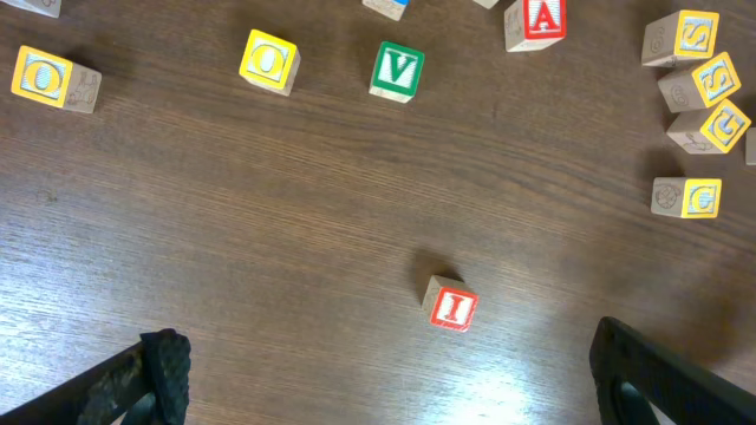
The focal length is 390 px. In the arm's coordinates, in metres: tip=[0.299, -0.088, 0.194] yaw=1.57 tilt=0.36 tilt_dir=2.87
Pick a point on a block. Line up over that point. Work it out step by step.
Block: pixel (272, 59)
Where the gripper would land: (351, 228)
Offset right in the image ≈ -0.051 m
Offset up in the image ≈ 0.116 m
Image right, in the arm's axes = (cos(yaw), sin(yaw)) = (cos(1.57), sin(1.57)) = (0.001, 1.000)
Image up, in the arm's axes = (-sin(yaw), cos(yaw)) = (-1.000, 0.001)
Move = offset right · image right + offset up · image up = -0.051 · (0.001, 1.000) + 0.116 · (-1.000, 0.001) = (-0.116, -0.051) m
New position = tip + move = (0.299, -0.088) + (-0.116, -0.051) = (0.183, -0.139) m
Distance to move = √((-0.116)² + (-0.051)²) = 0.127 m
Already lined up (within 0.02 m)? 0.127 ≥ 0.02, so no
